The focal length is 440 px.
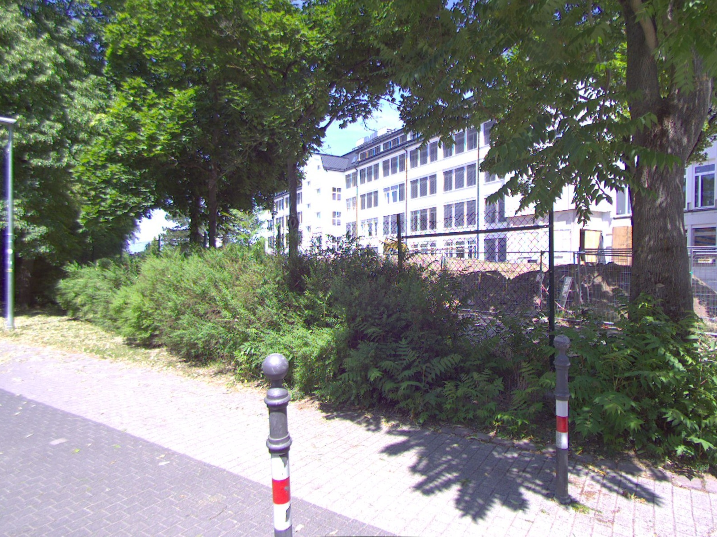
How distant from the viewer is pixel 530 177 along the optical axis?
3.28 metres

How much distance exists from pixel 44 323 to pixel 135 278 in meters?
3.95

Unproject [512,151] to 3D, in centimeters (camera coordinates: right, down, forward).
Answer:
(118, -87, 336)

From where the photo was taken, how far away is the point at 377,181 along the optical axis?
6435cm

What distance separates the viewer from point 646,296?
408cm

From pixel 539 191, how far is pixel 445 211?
1956 inches

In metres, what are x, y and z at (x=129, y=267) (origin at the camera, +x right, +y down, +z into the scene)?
(-4.90, -0.02, 9.58)

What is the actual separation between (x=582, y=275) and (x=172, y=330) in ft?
39.3

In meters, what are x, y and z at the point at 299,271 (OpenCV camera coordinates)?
(-0.89, 0.05, 6.62)

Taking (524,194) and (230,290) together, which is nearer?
(524,194)

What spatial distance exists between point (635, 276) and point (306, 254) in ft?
14.9

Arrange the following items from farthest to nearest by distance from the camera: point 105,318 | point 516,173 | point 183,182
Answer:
1. point 183,182
2. point 105,318
3. point 516,173

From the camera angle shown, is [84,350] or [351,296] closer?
[351,296]

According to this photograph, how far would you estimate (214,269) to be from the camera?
6996 millimetres

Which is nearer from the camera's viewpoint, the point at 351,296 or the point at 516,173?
the point at 516,173

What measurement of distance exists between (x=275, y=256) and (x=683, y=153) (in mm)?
4633

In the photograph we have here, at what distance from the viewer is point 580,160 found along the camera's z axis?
344 cm

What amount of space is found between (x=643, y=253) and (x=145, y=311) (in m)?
7.47

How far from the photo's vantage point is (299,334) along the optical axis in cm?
473

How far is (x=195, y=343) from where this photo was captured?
6.40 meters

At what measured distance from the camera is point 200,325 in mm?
5867

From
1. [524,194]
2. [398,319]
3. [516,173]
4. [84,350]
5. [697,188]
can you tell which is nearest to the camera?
[524,194]

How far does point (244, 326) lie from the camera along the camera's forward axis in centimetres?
568
